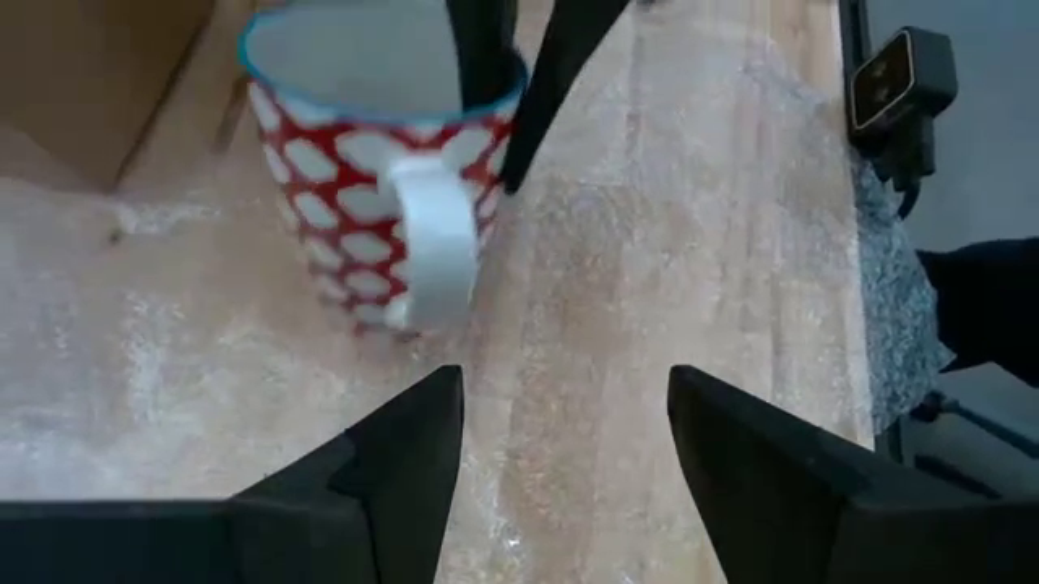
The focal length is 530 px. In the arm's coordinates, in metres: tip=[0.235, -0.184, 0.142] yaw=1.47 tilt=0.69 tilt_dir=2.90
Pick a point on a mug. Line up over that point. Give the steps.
Mug: at (382, 179)
Going straight down, the gripper lands at: (513, 438)
Offset right in the image ≈ -0.045 m
Offset up in the image ≈ 0.057 m
Image right, in the arm's axes = (cos(yaw), sin(yaw)) = (cos(1.47), sin(1.47)) = (0.101, 0.995)
Image up, in the arm's axes = (-sin(yaw), cos(yaw)) = (-0.995, 0.101)
Move = offset right × image right + offset up × image up = -0.045 × (0.101, 0.995) + 0.057 × (-0.995, 0.101) = (-0.061, -0.039) m
New position = tip + move = (0.235, -0.184) + (-0.061, -0.039) = (0.174, -0.223) m
Distance to move = √((-0.061)² + (-0.039)²) = 0.072 m
Lined up to begin with (within 0.02 m)? 0.072 ≥ 0.02, so no
